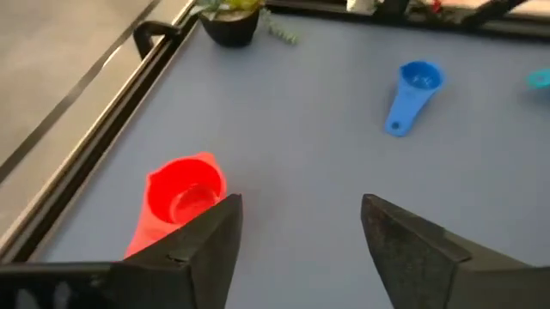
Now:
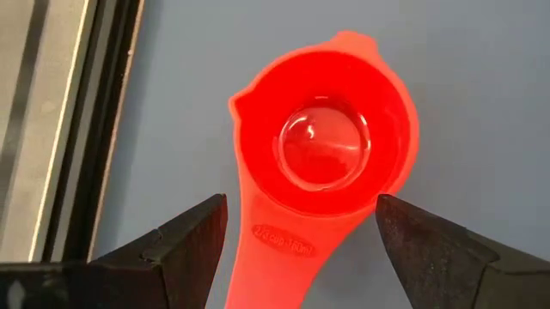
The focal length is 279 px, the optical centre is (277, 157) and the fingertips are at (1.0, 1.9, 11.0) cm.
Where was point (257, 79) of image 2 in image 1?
[161, 164]
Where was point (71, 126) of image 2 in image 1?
[60, 178]
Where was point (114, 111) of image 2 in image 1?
[85, 177]
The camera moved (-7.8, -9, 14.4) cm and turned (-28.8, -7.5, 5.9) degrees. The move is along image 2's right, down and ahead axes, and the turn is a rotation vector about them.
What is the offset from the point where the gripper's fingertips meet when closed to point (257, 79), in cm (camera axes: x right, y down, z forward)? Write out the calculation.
Same point in image 1: (161, 164)
Lens distortion: small
Without the rotation = (161, 164) rotated by (28.8, 7.5, -5.9) degrees = (186, 28)
Shift in x = 186 − 257 = -71 px
Pixels from centre = 186 − 277 = -91 px
Depth = (focal length × move right − pixels from centre × move ahead) ÷ shift = (279 × (-7.8) − (-91) × 14.4) ÷ (-71) = (-2176.2 − (-1310.4)) ÷ (-71) = -865.8 ÷ (-71) = 12.2 cm
Right of the camera = (x − centre x) × depth ÷ focal length = (257 − 277) × 12.2 ÷ 279 = -0.9 cm
Down from the camera = (y − centre y) × depth ÷ focal length = (79 − 157) × 12.2 ÷ 279 = -3.4 cm
Offset = (right, down, depth) − fingertips = (-0.9, -3.4, 12.2) − (1.0, 1.9, 11.0) = (-1.9, -5.3, 1.2) cm
Between the fingers? no
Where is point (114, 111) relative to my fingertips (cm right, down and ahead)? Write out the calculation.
Same point in image 1: (85, 177)
Lens distortion: small
Without the rotation = (85, 177) rotated by (28.8, 7.5, -5.9) degrees = (119, 52)
Shift in y = 52 − 111 = -59 px
Pixels from centre = 52 − 157 = -105 px
Depth = (focal length × move down − pixels from centre × move ahead) ÷ shift = (279 × (-9) − (-105) × 14.4) ÷ (-59) = (-2511 − (-1512)) ÷ (-59) = -999 ÷ (-59) = 16.9 cm
Right of the camera = (x − centre x) × depth ÷ focal length = (114 − 277) × 16.9 ÷ 279 = -9.9 cm
Down from the camera = (y − centre y) × depth ÷ focal length = (111 − 157) × 16.9 ÷ 279 = -2.8 cm
Offset = (right, down, depth) − fingertips = (-9.9, -2.8, 16.9) − (1.0, 1.9, 11.0) = (-10.9, -4.7, 5.9) cm
Between the fingers? no
